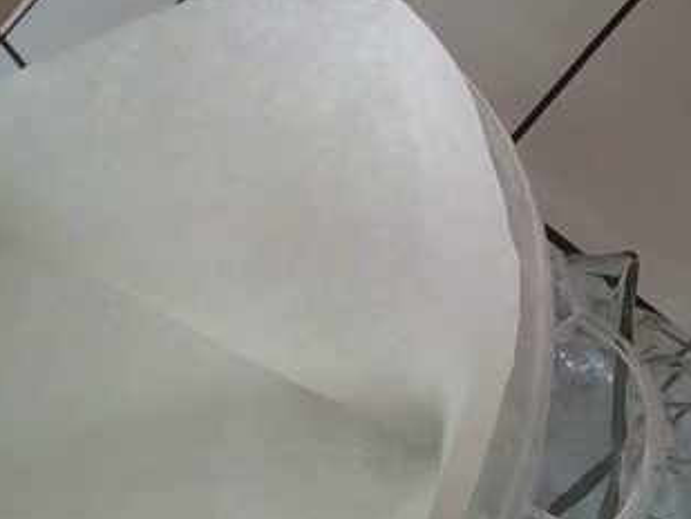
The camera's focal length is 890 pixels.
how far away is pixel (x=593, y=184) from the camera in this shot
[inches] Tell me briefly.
That's 11.1 inches.
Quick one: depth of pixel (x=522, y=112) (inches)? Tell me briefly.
Depth: 12.1 inches.
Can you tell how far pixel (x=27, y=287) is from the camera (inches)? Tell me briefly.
Approximately 5.6 inches.
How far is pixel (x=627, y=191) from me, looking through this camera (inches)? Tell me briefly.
Depth: 10.9 inches.
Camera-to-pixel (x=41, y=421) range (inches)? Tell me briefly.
I'd estimate 5.6 inches.
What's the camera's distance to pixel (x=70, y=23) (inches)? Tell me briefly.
Estimated at 18.7 inches.
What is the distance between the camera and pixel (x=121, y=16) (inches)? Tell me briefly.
Depth: 17.9 inches.
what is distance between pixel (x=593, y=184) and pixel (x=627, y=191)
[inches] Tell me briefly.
Just about 0.5 inches.
